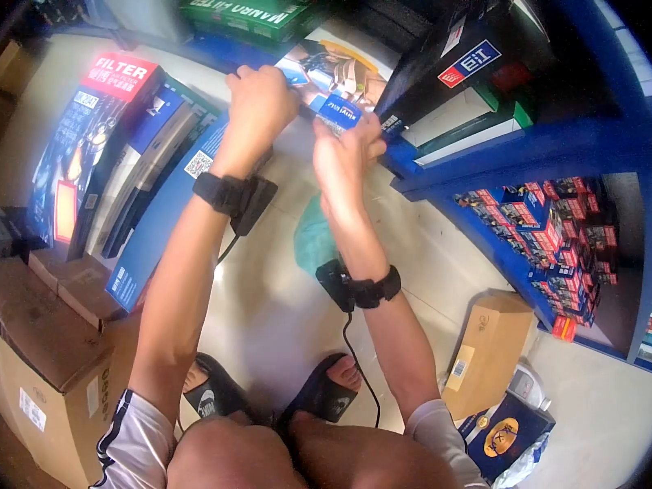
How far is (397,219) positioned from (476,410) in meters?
0.655

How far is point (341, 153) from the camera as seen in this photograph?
9.46 inches

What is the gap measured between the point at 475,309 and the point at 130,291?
0.747 metres

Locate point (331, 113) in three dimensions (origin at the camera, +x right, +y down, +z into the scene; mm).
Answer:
(9, -191, 329)

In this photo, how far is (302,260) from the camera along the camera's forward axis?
48.9cm

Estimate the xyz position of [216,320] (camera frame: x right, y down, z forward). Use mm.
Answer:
(-235, 162, 486)

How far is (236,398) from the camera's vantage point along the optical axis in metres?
0.452

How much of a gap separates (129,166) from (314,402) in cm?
55.6

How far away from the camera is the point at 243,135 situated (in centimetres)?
21.2

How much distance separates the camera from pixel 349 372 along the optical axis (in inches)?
20.25

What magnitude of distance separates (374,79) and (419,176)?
0.204 metres

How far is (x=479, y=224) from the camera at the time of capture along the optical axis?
19.95 inches

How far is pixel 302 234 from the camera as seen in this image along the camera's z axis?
0.471 m

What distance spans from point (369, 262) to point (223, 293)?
1.178 feet

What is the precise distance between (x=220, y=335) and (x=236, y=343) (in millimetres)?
39

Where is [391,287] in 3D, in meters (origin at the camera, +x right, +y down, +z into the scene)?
(0.072, 0.046, 0.267)

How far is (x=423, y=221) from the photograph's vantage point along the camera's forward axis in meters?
0.572

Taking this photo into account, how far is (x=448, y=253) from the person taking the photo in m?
0.587
